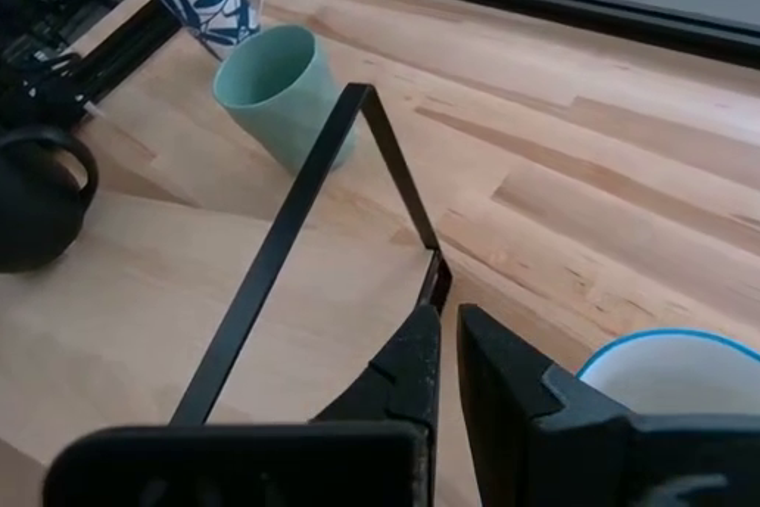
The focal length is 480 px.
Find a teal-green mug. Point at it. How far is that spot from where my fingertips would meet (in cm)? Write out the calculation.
Where the fingertips would meet: at (450, 325), depth ≈ 10.9 cm
Teal-green mug: at (287, 93), depth ≈ 33.6 cm
Ahead = object depth − fingertip depth = 33.6 − 10.9 = 22.7 cm
Right of the fingertips ≈ -9.2 cm
Down from the fingertips ≈ -12.4 cm
Distance = √(ahead² + right² + down²) = √(22.7² + (-9.2)² + (-12.4)²) = 27.5 cm
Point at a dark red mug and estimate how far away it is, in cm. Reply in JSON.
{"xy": [6, 202], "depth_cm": 33.6}
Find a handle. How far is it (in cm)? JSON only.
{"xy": [49, 136], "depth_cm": 35.8}
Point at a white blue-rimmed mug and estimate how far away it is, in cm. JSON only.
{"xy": [684, 372], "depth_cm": 18.7}
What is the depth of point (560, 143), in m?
0.36
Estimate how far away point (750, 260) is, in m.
0.28
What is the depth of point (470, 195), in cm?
36.3
